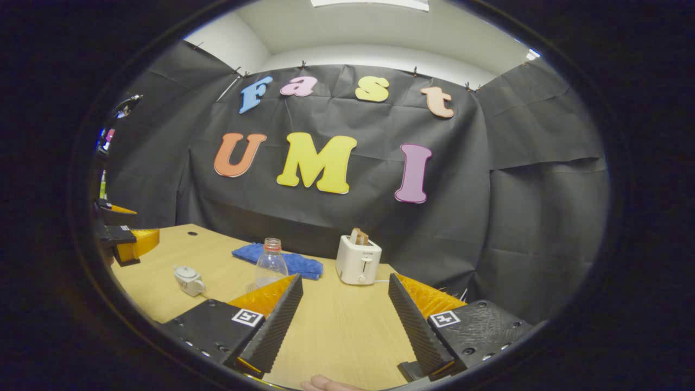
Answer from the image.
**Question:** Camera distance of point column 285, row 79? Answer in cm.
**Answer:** About 90.4 centimeters from the camera.

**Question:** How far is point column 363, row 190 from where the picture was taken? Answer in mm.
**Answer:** Roughly 792 millimeters.

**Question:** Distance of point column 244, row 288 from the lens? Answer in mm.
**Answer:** I'd say 364 millimeters.

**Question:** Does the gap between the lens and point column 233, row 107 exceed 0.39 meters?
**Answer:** Yes

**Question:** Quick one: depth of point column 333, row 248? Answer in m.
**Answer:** Somewhere near 0.808 meters.

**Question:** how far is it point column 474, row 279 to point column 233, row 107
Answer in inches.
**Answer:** Around 75.9 inches, point to point.

